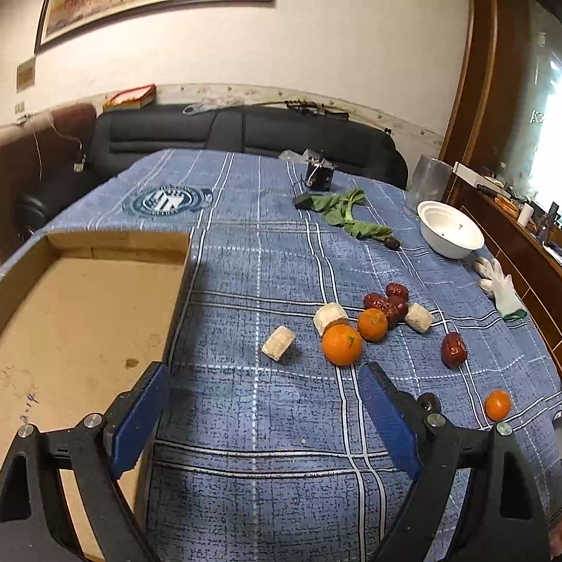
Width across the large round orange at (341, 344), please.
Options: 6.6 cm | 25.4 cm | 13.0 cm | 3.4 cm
3.4 cm
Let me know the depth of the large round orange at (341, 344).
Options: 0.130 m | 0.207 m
0.207 m
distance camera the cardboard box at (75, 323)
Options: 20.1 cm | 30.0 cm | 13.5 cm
20.1 cm
